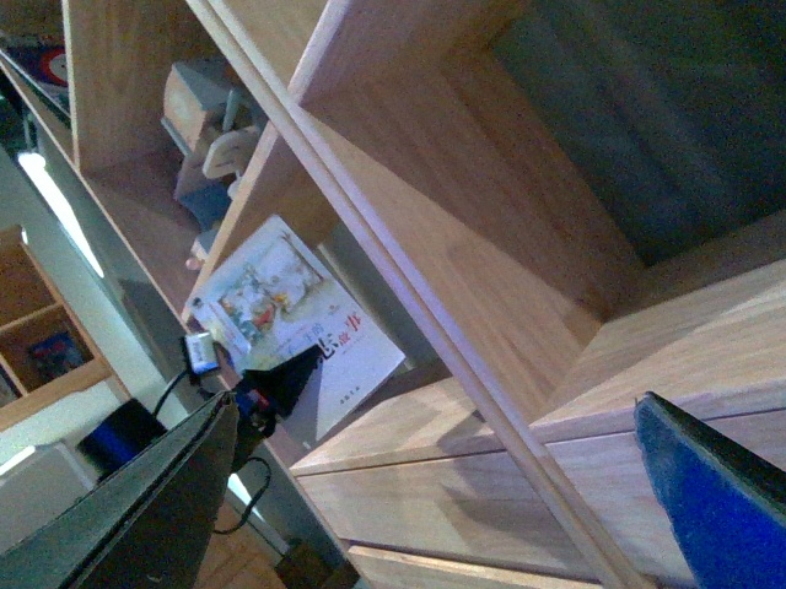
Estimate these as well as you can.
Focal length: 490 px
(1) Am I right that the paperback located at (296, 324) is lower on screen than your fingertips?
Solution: no
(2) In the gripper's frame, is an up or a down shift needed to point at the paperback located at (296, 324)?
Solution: down
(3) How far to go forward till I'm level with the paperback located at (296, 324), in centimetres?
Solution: 34.1
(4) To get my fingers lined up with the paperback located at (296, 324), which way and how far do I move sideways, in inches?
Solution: left: 4.2
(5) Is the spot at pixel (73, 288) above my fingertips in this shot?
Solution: yes
